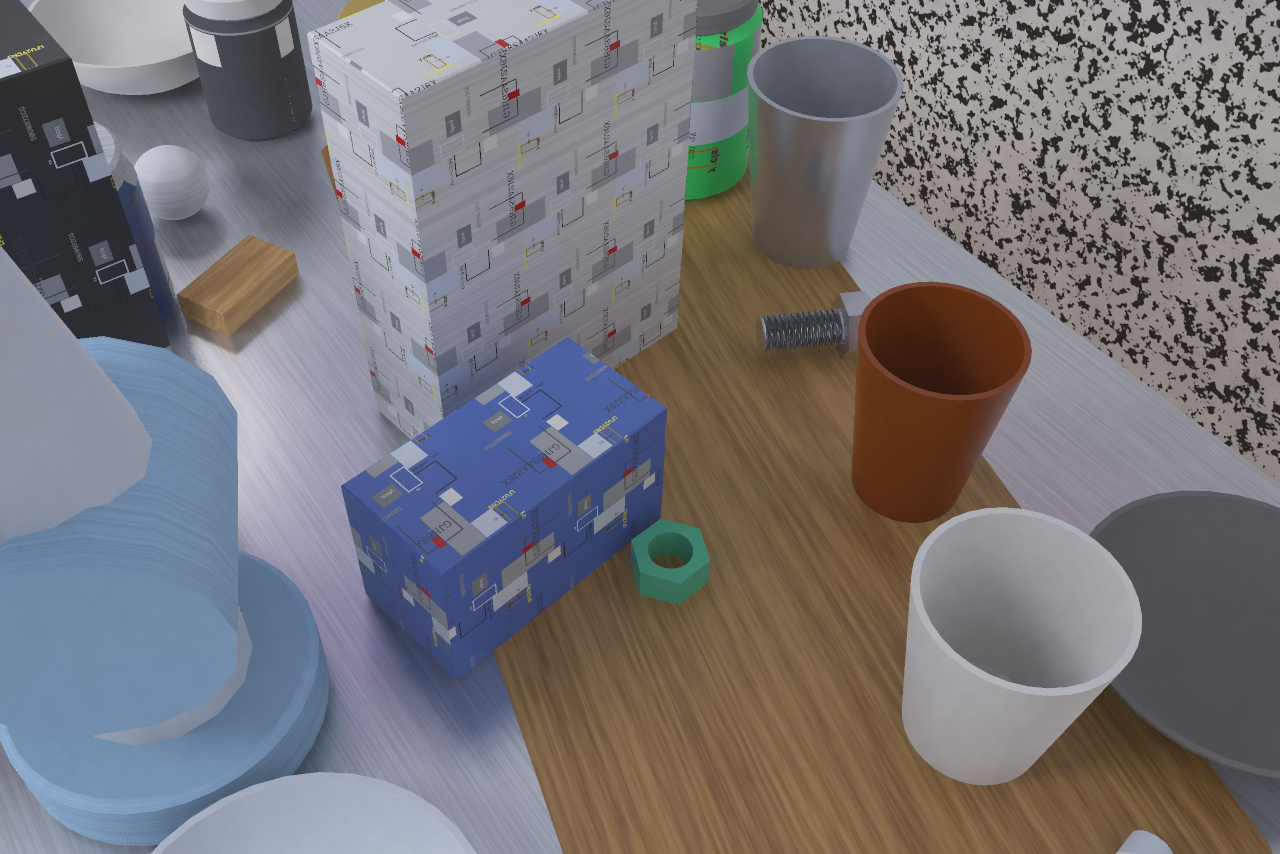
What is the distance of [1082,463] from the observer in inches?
24.89

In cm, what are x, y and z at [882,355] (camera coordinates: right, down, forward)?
(11.3, -3.3, 59.1)

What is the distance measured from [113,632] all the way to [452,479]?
0.15m

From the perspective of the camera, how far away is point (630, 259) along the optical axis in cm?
62.1

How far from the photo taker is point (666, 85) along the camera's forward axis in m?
0.56

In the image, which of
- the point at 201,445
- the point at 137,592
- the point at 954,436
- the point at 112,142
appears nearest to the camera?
the point at 137,592

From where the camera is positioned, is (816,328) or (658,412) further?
(816,328)

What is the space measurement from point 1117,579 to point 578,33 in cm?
29.8

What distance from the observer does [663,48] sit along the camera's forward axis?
54.9cm

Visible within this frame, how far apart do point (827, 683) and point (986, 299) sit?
18.5 cm

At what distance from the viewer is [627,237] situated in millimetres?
609

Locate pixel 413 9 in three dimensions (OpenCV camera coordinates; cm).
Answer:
(-9.0, -16.6, 50.1)

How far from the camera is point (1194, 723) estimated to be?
0.53m

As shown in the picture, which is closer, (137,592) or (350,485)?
(137,592)

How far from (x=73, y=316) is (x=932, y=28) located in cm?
83.9

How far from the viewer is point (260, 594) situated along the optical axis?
52.5 centimetres

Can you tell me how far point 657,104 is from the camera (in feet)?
1.86

